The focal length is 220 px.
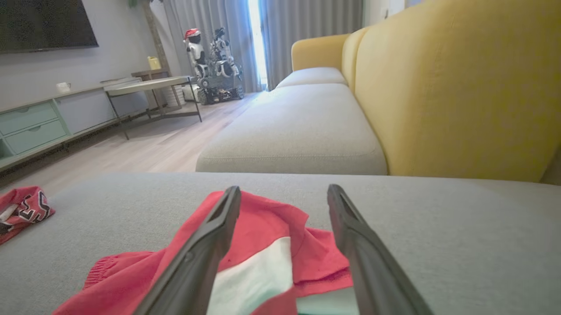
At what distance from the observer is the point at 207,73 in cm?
339.9

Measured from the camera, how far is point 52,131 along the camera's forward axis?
1.718 metres

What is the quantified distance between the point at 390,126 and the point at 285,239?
0.502 m

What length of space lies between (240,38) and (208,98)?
3.673 feet

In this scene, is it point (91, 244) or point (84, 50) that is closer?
point (91, 244)

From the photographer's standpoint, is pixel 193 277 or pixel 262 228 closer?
pixel 193 277

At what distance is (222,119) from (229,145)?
1836 millimetres

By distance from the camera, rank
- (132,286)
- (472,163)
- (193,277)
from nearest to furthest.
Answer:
(193,277) → (132,286) → (472,163)

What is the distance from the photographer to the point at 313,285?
0.613 feet

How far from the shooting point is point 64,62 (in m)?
2.048

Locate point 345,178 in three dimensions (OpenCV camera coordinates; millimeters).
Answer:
(116, 6, 390)

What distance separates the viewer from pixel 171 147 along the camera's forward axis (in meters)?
1.749

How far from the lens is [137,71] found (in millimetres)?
2846

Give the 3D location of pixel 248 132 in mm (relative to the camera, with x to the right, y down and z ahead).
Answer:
(-106, -140, 703)

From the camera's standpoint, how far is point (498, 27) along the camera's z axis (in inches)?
13.18

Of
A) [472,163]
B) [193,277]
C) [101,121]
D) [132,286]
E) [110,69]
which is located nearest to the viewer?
[193,277]

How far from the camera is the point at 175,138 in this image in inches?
76.72

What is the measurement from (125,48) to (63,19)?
2.433 feet

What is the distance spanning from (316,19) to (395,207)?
12.074 feet

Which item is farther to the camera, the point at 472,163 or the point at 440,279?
the point at 472,163

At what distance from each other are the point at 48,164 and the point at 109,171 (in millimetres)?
861

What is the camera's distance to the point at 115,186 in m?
0.457

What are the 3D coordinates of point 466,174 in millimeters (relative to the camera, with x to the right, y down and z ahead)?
(409, -1, 465)
